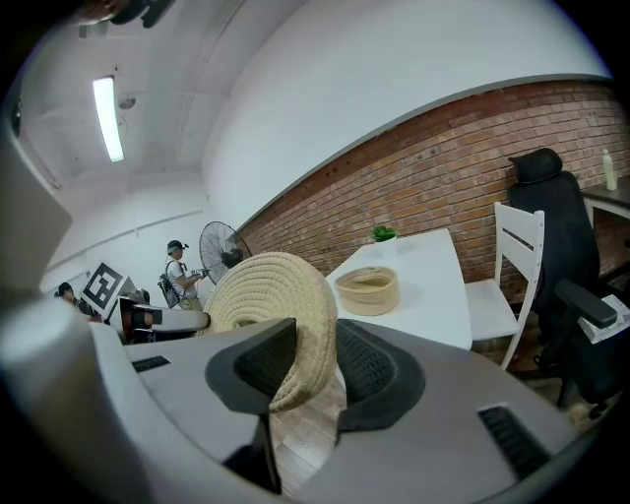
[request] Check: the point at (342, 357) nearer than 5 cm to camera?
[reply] no
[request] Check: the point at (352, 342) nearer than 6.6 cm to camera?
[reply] no
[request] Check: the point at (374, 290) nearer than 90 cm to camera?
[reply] yes
